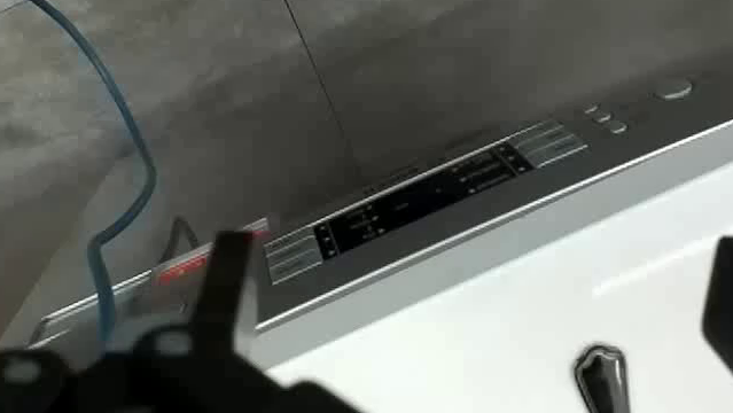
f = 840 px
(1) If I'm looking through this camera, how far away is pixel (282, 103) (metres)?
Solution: about 1.086 m
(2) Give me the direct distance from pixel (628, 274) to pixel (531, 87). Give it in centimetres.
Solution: about 27.9 cm
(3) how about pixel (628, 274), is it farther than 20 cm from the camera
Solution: yes
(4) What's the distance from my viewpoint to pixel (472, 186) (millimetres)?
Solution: about 458 mm
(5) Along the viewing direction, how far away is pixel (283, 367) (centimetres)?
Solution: about 38.1 cm
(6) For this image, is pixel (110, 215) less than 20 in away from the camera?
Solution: no
